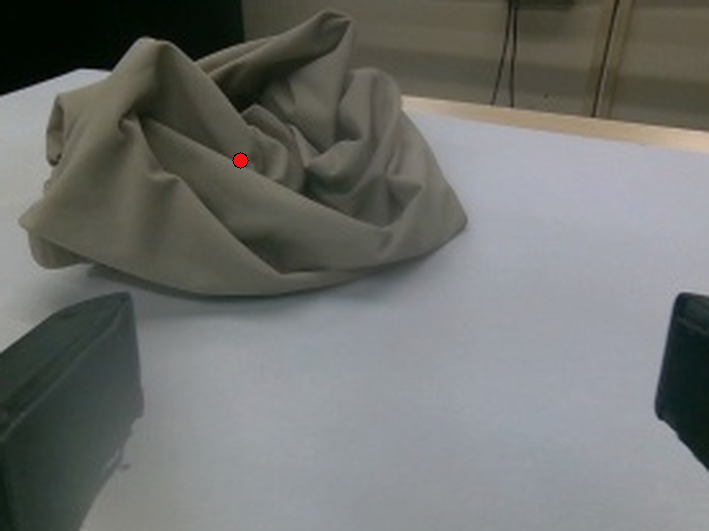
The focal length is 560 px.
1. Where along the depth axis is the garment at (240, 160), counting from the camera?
Maybe 0.265 m.
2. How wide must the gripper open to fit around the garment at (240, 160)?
Around 0.191 m across.
